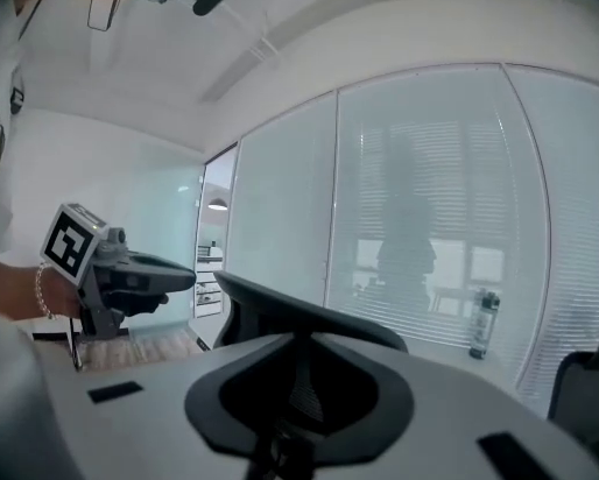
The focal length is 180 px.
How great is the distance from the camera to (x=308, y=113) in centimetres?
119.6

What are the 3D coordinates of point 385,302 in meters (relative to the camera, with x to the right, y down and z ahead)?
(0.401, 0.293, 0.743)

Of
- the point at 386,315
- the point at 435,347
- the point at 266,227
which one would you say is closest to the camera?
the point at 435,347

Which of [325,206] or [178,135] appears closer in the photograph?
[325,206]

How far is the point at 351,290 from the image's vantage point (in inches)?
33.87

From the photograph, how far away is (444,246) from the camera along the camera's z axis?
60.8cm

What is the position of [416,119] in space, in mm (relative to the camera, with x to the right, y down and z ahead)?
(595, -640, 711)

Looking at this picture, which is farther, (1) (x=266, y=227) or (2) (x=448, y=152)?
(1) (x=266, y=227)

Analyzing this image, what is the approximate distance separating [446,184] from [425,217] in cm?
18.0

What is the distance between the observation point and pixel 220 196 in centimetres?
241.9

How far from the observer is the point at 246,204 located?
5.066ft

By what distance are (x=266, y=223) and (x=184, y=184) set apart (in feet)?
5.74

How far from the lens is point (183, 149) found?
2.18 meters

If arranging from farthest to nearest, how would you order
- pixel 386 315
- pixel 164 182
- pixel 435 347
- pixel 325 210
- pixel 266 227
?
pixel 164 182, pixel 266 227, pixel 325 210, pixel 386 315, pixel 435 347

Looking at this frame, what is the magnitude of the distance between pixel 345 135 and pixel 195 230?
7.497 feet

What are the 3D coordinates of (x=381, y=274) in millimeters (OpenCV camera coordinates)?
(389, 162, 773)

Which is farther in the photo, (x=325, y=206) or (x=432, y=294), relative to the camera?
(x=325, y=206)

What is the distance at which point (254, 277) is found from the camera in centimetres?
137.0

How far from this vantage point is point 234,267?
1575mm

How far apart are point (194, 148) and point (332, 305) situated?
111.50 inches

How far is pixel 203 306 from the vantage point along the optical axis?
7.616 feet

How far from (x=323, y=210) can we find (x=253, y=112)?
1.50 metres

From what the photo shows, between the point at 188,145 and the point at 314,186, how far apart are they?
2348 mm
